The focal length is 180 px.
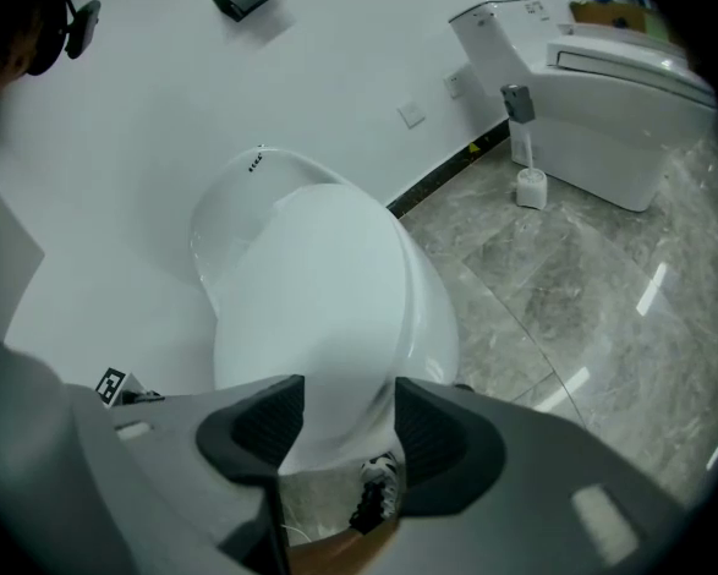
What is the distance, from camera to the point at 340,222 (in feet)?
0.695

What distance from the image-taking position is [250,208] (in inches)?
15.43

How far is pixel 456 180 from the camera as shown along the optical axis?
0.747m

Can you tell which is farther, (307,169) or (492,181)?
(492,181)

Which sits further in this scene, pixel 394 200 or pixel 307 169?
pixel 394 200

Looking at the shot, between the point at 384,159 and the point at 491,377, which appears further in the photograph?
the point at 384,159

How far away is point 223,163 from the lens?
1.611 feet

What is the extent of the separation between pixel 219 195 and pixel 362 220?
0.410 meters

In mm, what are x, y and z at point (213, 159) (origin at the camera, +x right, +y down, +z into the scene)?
(-517, -465, 468)

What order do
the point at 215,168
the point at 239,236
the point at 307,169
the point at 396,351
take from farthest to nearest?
the point at 215,168 → the point at 239,236 → the point at 307,169 → the point at 396,351

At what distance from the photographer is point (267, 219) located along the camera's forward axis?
0.412 meters

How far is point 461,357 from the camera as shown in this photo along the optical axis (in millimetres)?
430

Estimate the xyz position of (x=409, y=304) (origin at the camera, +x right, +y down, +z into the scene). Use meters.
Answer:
(0.033, 0.011, 0.119)

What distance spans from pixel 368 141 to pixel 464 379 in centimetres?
83.9

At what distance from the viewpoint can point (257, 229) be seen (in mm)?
418

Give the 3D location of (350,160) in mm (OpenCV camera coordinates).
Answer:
(-28, -491, 630)

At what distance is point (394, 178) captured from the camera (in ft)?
2.363

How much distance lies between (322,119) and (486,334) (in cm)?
84.5

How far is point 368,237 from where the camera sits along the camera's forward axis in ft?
0.576

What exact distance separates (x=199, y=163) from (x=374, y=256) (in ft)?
2.603

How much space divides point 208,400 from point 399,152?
87.4 centimetres

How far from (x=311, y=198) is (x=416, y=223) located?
0.605 meters

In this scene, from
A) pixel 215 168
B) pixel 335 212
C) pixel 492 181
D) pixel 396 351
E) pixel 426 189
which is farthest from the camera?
pixel 426 189
